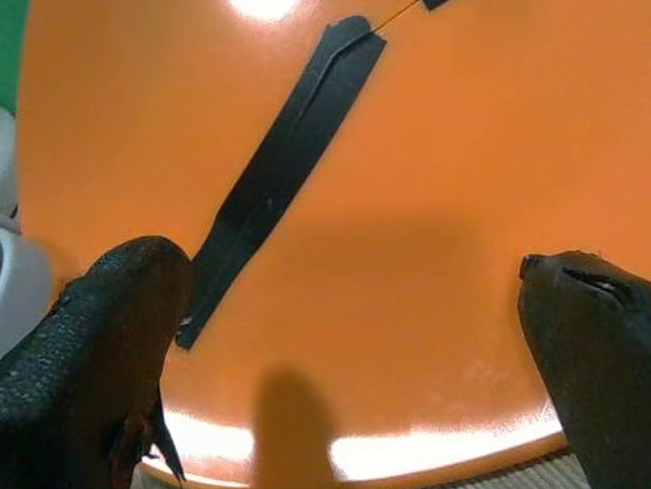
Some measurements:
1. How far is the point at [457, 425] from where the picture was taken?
0.103m
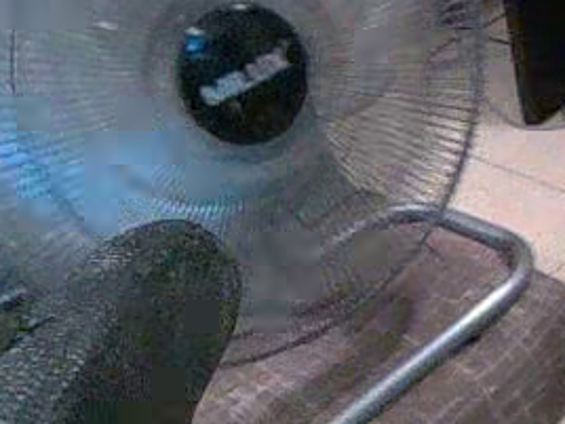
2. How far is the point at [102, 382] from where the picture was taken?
0.073m
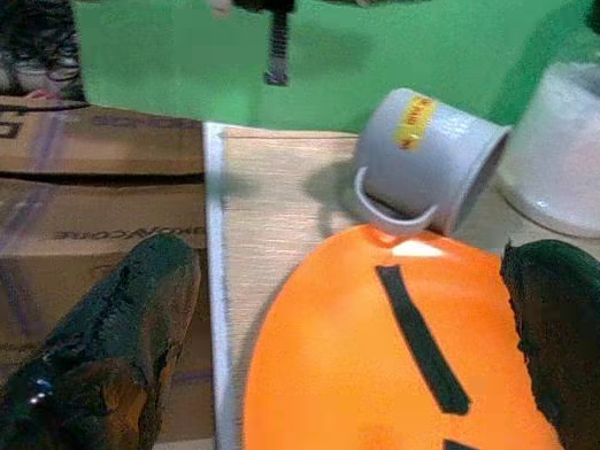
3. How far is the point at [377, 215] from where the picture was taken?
0.271m
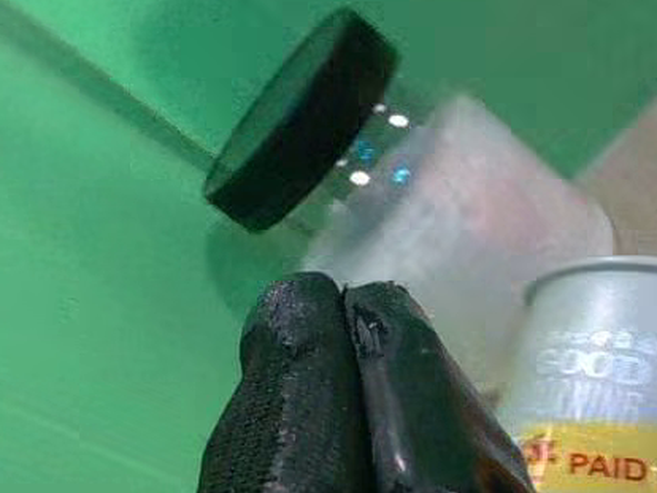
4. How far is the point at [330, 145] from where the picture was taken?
0.226m
